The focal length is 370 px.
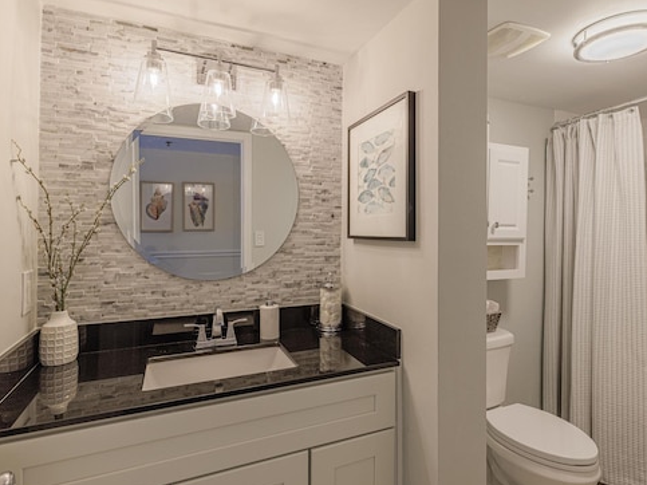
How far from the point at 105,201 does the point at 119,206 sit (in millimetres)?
53

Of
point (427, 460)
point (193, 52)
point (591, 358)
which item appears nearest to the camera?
point (427, 460)

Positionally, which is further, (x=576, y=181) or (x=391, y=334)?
(x=576, y=181)

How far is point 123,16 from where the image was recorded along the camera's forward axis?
60.4 inches

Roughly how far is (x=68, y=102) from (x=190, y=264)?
771 millimetres

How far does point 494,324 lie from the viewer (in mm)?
1948

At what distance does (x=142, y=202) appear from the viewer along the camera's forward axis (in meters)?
1.61

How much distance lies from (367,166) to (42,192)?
1.26 m

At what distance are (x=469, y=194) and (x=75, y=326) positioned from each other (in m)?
1.46

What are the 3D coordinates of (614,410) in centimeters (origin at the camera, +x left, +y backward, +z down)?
(-161, -192, 93)

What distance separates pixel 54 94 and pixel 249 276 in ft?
3.38

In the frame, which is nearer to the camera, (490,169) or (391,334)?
(391,334)

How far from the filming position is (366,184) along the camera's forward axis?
162cm

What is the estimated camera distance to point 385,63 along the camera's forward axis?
4.90ft

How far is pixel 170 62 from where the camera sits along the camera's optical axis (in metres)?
1.64

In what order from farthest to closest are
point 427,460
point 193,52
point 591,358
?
point 591,358 > point 193,52 > point 427,460

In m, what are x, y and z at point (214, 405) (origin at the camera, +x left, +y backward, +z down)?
(0.31, -1.15, 0.48)

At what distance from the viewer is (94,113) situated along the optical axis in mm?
1545

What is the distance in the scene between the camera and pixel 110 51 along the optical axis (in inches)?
61.2

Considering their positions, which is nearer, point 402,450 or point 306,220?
point 402,450

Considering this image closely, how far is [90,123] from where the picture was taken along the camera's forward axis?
5.06 feet

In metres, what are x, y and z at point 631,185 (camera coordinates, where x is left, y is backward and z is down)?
(-1.70, -1.87, -0.31)

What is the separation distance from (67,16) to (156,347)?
1.34 metres
